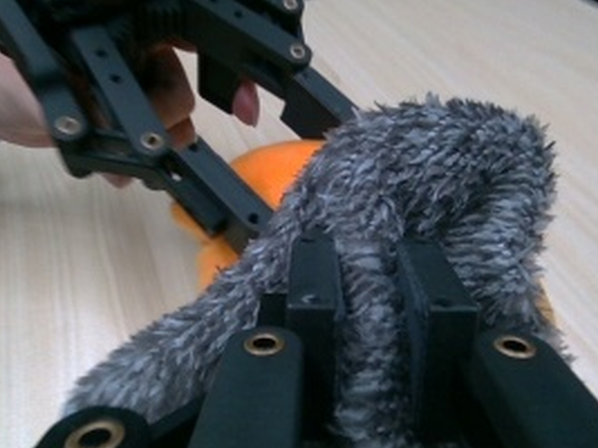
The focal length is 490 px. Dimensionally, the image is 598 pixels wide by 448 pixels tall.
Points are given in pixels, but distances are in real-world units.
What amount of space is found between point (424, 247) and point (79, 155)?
10.9 cm

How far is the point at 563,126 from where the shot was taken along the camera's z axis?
35.8 cm

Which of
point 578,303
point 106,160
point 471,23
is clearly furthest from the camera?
point 471,23

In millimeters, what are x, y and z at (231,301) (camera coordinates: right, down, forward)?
(-12, 14, 88)

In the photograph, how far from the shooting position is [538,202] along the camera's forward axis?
0.290 feet

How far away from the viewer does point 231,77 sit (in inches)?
7.94

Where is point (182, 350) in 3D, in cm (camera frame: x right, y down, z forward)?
(-2.0, 2.2, 8.4)

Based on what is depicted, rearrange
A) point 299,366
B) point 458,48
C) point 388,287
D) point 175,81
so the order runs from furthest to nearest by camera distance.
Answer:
1. point 458,48
2. point 175,81
3. point 388,287
4. point 299,366

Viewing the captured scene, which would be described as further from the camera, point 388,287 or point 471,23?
point 471,23

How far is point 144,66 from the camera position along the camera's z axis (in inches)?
7.76

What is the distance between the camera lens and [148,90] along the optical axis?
0.197m

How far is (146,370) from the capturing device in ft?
0.273

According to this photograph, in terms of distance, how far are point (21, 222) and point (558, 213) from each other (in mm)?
331

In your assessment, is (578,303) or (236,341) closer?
(236,341)

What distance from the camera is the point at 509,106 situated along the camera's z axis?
37.9 cm

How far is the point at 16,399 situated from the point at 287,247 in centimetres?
19.9

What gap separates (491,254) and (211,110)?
32.8 centimetres

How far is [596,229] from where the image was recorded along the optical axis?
0.935 ft

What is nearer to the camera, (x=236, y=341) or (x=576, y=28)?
(x=236, y=341)

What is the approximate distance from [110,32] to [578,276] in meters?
0.254

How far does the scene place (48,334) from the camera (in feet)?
0.810

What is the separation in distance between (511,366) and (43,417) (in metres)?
0.220

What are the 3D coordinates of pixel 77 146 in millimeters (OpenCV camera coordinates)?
(-64, -22, 142)
